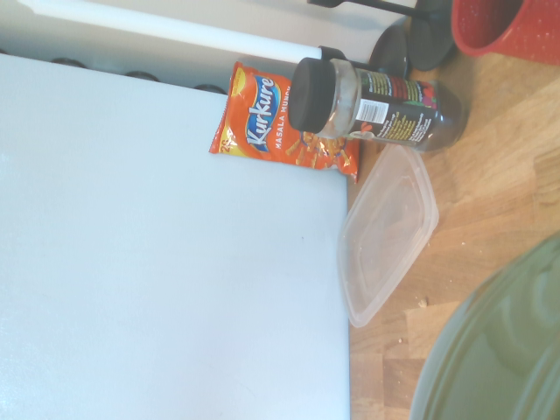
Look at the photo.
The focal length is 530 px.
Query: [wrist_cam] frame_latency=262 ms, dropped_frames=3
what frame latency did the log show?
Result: 262 ms
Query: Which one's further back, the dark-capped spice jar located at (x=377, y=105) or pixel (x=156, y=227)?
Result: Looks like pixel (x=156, y=227).
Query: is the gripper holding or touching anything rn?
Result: Nothing looks clearly held or touched, though a pale green curved shape comes into view at the lower right edge.
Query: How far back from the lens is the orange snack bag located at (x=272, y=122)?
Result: It's about 65.0 cm away.
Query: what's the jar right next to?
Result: It's next to the orange Kurkure bag, partly overlapping it in view, with the clear plastic lid by it too.
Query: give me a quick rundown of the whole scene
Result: A wooden surface holds a dark-capped jar and a clear plastic lid, with an orange Kurkure Masala Munch bag beside them. A big plain white surface fills the left side. There's a red speckled item and some black objects at the top right, and a pale green curved object at the lower right.
